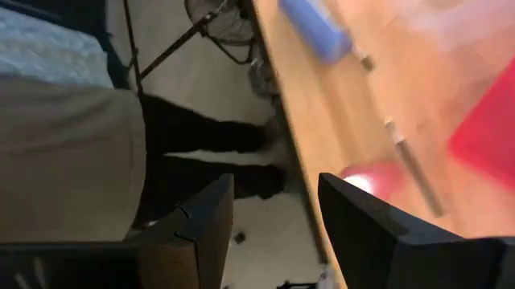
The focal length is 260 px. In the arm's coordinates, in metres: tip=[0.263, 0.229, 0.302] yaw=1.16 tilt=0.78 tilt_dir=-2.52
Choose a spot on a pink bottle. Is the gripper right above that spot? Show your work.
Pink bottle: at (366, 181)
Spot straight below the gripper: (415, 158)
Gap right in the picture ~ -0.018 m
Gap up in the picture ~ -0.017 m
Picture right, in the arm's axes = (cos(yaw), sin(yaw)) = (cos(1.16), sin(1.16)) = (0.399, 0.917)
Picture up, in the arm's axes = (-sin(yaw), cos(yaw)) = (-0.917, 0.399)
Move = gap right * picture right + gap up * picture up = -0.018 * (0.399, 0.917) + (-0.017) * (-0.917, 0.399) = (0.008, -0.023) m
New position = tip + move = (0.263, 0.229) + (0.008, -0.023) = (0.271, 0.206) m
Distance to move = sqrt(0.008**2 + (-0.023)**2) = 0.024 m
Lined up (within 0.02 m)? 0.024 >= 0.02, so no
